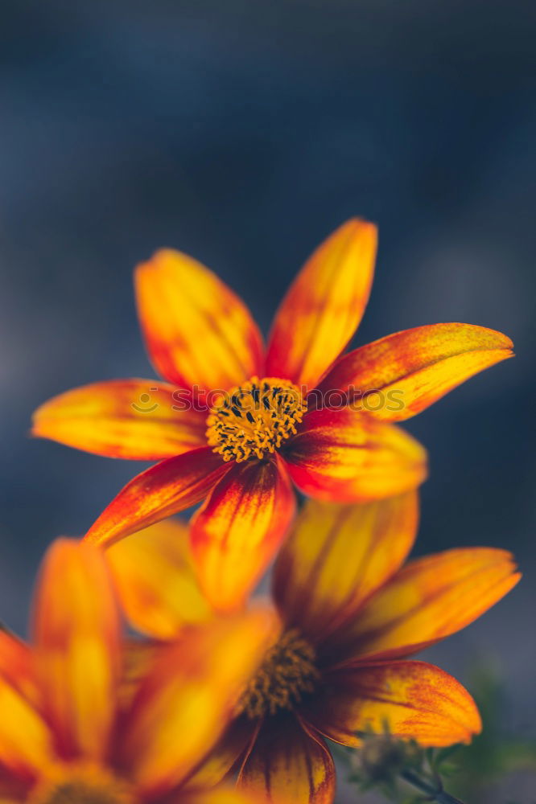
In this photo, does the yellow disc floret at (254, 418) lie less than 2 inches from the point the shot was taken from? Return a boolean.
false
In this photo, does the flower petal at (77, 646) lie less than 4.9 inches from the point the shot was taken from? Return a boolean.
true
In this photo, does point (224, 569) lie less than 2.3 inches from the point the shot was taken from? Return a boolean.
false
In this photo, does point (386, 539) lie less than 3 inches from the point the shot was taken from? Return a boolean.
false
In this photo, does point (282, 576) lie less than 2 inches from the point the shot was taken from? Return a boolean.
false
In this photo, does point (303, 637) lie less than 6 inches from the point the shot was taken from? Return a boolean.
true
